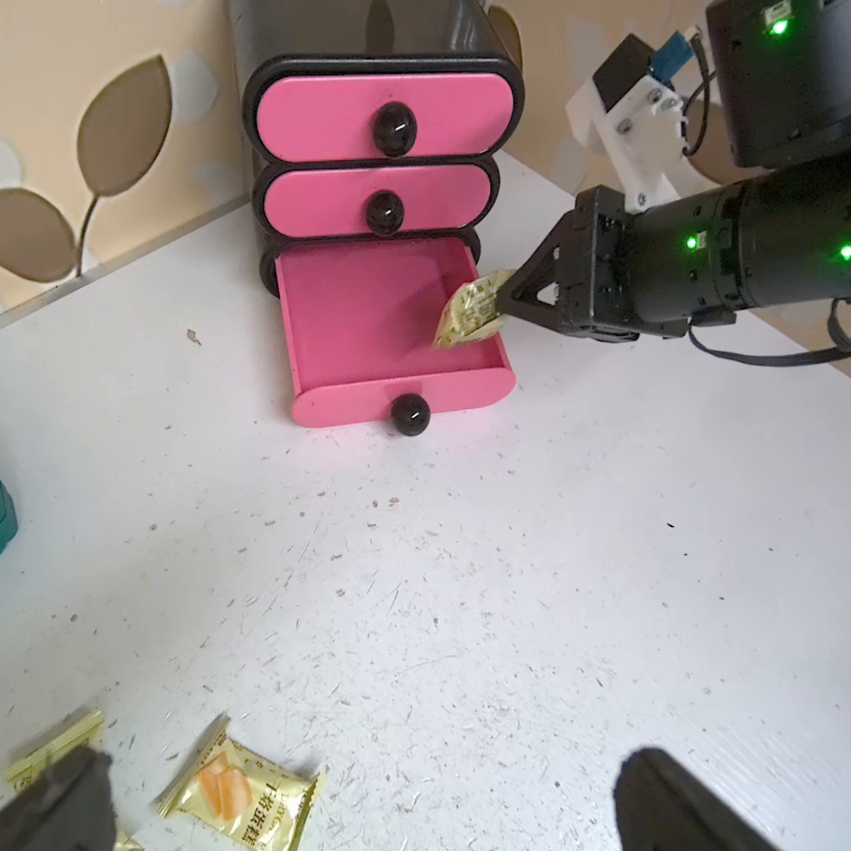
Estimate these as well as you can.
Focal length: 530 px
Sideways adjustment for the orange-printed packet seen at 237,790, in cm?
Taken left-right from the claw, the orange-printed packet seen at 237,790 is located 7.0 cm to the left.
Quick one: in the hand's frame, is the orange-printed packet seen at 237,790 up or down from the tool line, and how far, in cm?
The up/down offset of the orange-printed packet seen at 237,790 from the tool axis, in the gripper frame, is 18.1 cm down.
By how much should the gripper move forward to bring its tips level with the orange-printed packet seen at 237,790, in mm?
Depth-wise, along the approach, the orange-printed packet seen at 237,790 lies in front of the fingers by 119 mm.
